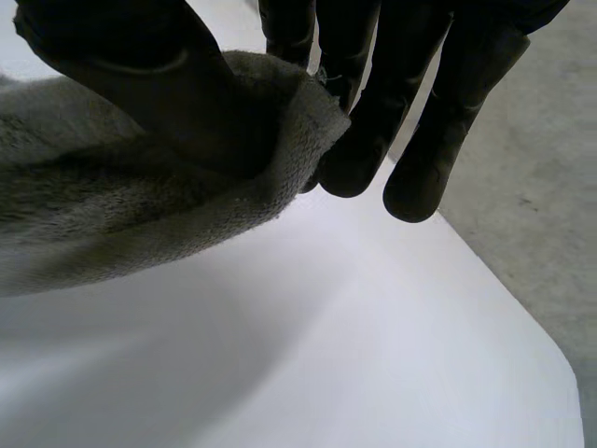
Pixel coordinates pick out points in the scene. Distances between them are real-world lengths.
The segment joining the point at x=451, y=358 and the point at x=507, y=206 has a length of 11.3 inches.
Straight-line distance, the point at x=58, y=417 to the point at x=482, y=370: 15.8 inches.
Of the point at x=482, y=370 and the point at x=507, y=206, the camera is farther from the point at x=507, y=206.
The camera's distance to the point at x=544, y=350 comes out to 20.7 inches.
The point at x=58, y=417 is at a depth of 6.8 inches.
